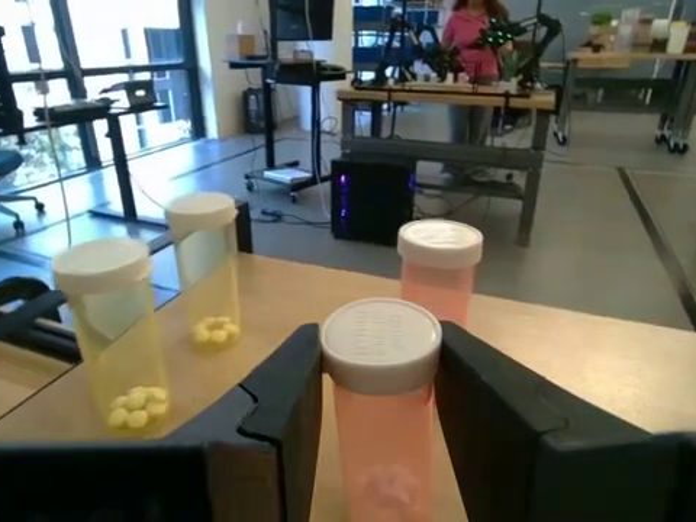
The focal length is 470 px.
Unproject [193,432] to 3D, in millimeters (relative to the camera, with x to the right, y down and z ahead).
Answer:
(-20, 22, 60)

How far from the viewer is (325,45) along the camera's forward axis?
3.645 m

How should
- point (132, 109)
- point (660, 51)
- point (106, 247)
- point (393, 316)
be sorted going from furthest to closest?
1. point (660, 51)
2. point (132, 109)
3. point (106, 247)
4. point (393, 316)

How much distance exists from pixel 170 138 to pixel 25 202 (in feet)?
5.648

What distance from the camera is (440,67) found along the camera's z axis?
2.905 meters

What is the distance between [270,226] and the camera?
2.980 meters

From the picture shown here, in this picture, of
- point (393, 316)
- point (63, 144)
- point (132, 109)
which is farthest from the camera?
point (63, 144)

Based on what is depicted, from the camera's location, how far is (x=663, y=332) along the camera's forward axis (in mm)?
212

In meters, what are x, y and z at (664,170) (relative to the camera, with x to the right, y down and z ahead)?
(2.897, -0.829, 4.335)

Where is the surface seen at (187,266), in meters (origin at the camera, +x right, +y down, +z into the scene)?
(-0.064, 0.002, 0.186)

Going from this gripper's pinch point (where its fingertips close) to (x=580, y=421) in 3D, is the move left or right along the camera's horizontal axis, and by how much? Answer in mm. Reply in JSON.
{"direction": "right", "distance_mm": 23}

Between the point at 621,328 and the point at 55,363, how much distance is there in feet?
1.458

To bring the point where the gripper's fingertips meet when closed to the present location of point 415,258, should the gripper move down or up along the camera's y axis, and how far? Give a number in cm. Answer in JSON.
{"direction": "up", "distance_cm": 1.9}

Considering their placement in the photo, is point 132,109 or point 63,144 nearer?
point 132,109

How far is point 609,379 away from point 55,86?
4.269m

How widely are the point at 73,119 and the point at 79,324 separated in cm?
262.2

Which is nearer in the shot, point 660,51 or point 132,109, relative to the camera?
point 132,109

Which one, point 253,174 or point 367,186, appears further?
point 253,174

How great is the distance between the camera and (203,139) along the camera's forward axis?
494.7 centimetres

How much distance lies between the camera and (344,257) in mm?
2603

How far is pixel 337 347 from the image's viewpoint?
0.098 meters

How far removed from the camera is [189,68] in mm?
4695

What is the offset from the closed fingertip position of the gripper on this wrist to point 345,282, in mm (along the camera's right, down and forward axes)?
(-9, -7, 146)

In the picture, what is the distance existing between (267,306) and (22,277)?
1.284 ft

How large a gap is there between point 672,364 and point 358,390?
6.33 inches

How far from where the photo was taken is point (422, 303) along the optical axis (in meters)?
0.156

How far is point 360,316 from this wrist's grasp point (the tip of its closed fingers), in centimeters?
0.9
